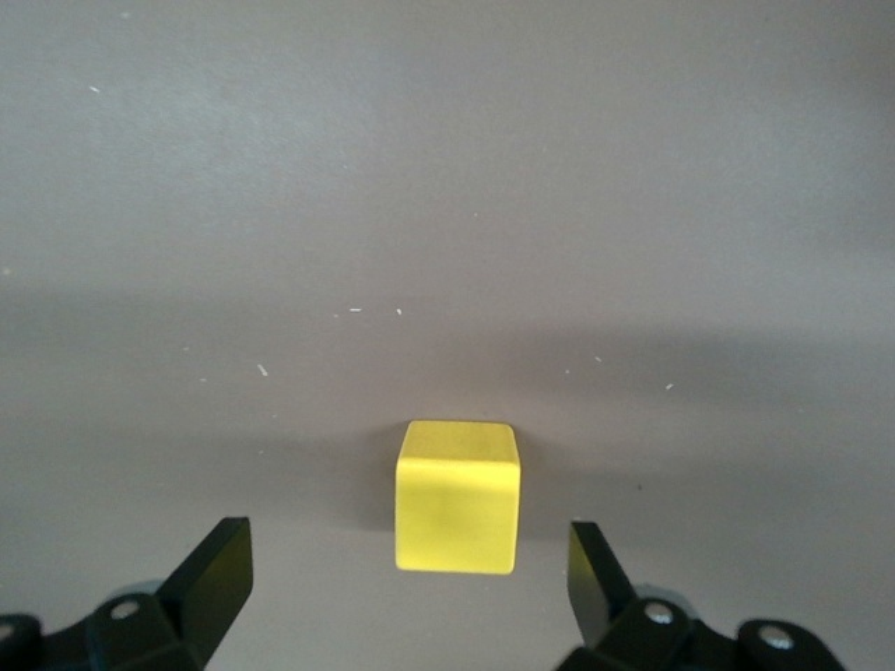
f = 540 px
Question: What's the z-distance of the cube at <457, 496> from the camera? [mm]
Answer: 216

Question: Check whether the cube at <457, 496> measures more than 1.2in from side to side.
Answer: yep

